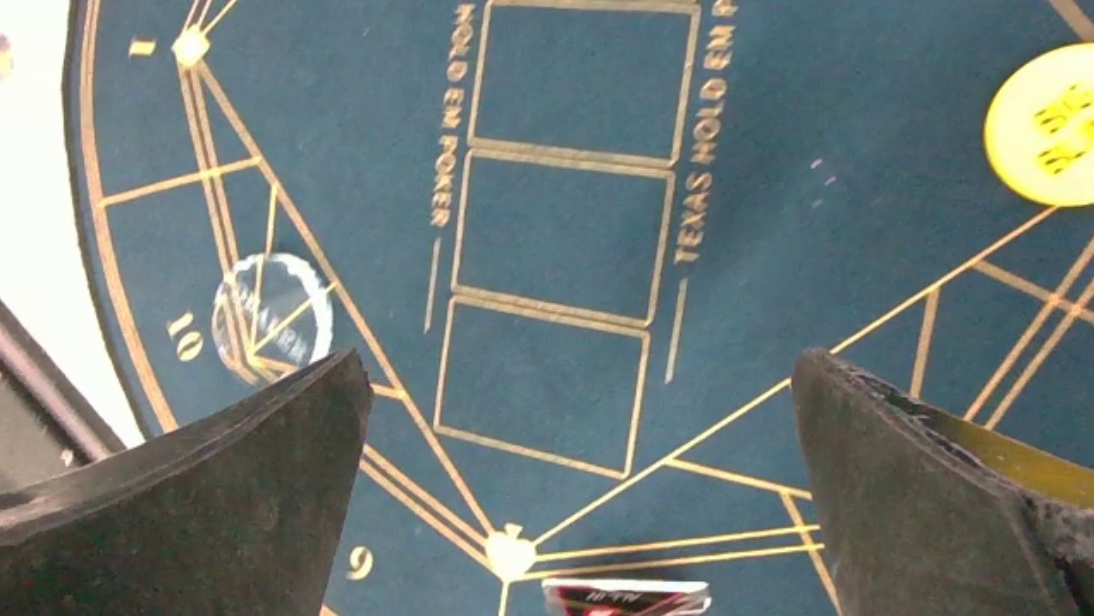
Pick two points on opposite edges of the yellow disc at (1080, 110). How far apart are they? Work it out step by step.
True size ~ 5.2 cm
Edge pixels: (1080, 43), (1080, 205)
Size in the image = 205 - 43 = 162 px
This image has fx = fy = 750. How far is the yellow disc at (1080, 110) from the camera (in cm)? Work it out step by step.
Distance = focal length * true size / size in the image = 750 * 5.2 / 162 = 24.1 cm
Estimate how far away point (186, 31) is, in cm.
36.6
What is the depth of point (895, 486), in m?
0.10
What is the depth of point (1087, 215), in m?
0.24
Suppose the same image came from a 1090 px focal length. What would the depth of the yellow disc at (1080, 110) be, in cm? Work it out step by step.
Distance = focal length * true size / size in the image = 1090 * 5.2 / 162 = 35.0 cm
